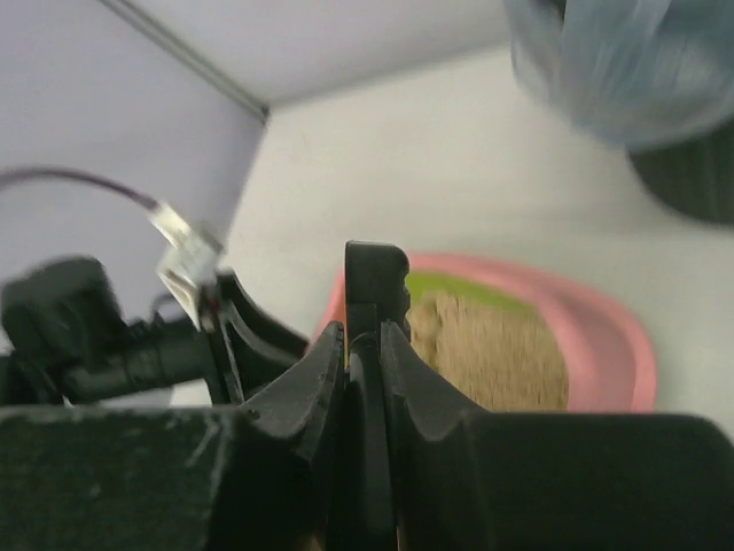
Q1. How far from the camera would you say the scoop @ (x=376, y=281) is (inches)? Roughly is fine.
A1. 7

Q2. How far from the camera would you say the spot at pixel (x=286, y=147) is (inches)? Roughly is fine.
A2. 32

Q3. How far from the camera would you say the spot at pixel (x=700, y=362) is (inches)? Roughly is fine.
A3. 14

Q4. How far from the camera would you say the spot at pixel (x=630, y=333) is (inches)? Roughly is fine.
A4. 12

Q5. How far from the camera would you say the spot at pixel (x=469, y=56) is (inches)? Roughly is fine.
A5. 24

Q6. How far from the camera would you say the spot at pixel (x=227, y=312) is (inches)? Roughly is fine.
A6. 14

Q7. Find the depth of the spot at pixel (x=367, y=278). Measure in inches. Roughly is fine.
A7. 7

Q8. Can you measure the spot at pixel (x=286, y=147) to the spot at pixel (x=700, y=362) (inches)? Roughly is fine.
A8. 27

